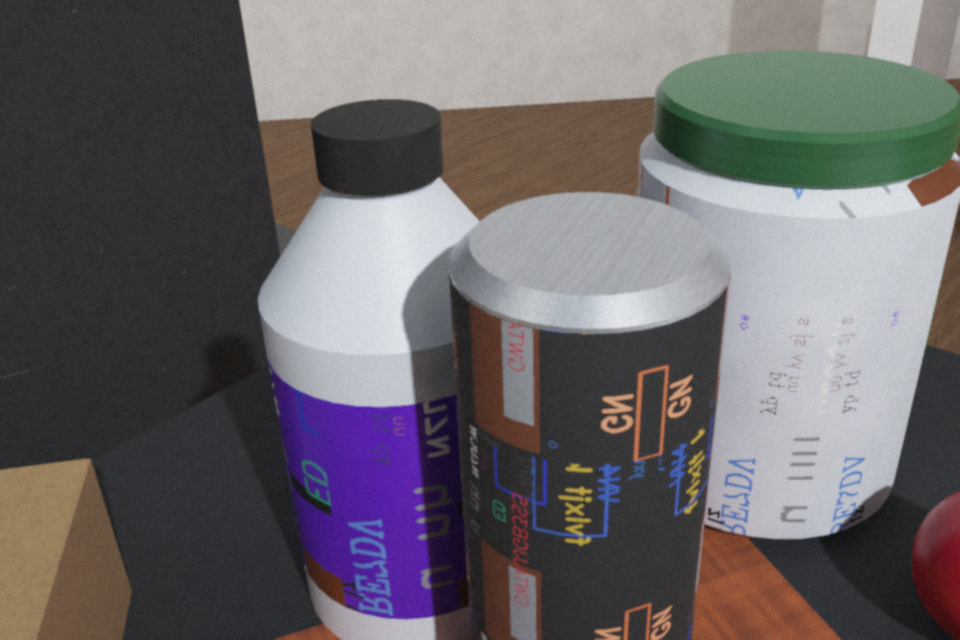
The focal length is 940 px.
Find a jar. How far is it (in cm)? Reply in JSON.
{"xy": [811, 267], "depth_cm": 24.1}
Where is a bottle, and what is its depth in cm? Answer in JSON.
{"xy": [374, 377], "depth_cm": 21.4}
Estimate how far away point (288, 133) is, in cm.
348.0
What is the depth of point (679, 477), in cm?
18.0
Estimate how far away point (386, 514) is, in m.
0.235
